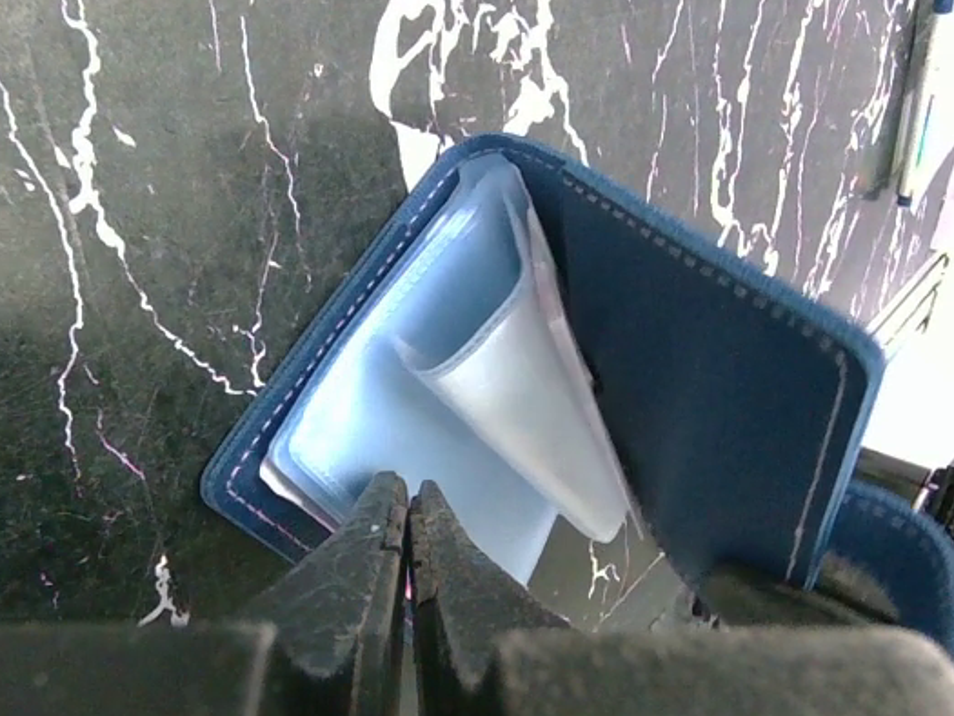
### Euclidean distance, fingertips → the card holder at (733,366)? Reply in plain English.
The fingertips are 63 mm from the card holder at (733,366).

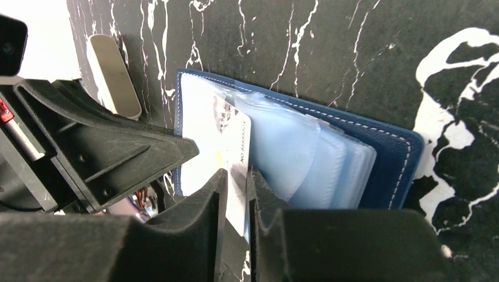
### Euclidean distance, fingertips → the card holder at (395,142)? Reply in plain English.
The fingertips are 86 mm from the card holder at (395,142).

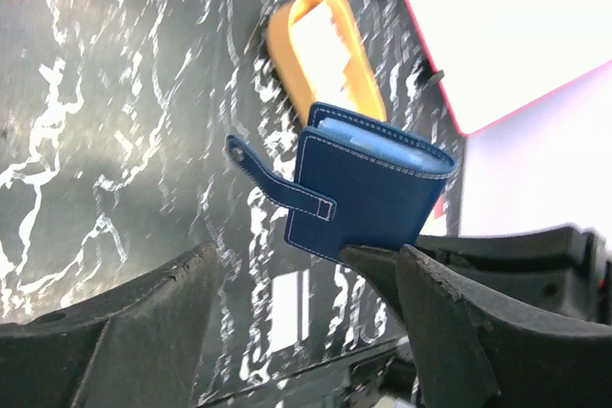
### Euclidean distance, fingertips → the card holder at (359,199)? Reply in plain English.
The fingertips are 54 mm from the card holder.

